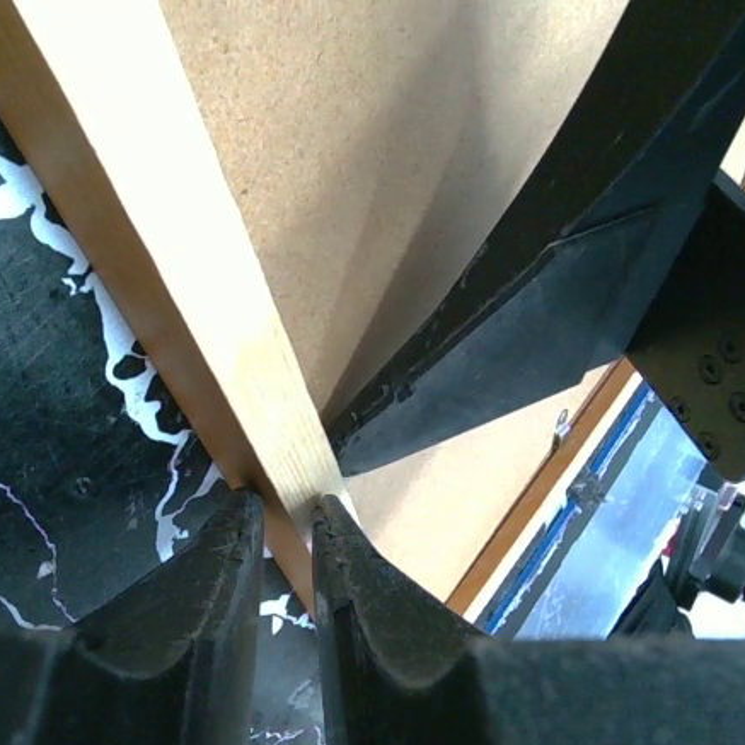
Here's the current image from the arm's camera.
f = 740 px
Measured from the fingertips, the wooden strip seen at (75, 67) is nine centimetres away.
